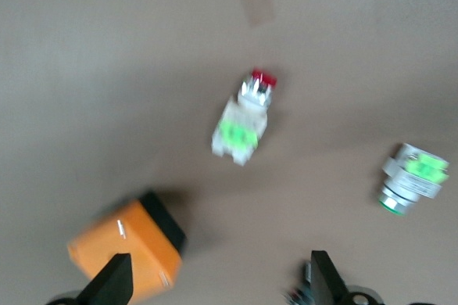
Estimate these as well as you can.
Moving the red cap seen at 258,74 toward the orange box seen at 141,230: is that a move to the left or to the right in this view? left
On the screen, to get to the red cap seen at 258,74, which vertical direction does the orange box seen at 141,230 need to take? up
Does a forward translation of 7 centimetres leave the gripper's fingertips short of the point level with the red cap seen at 258,74? True or false? True
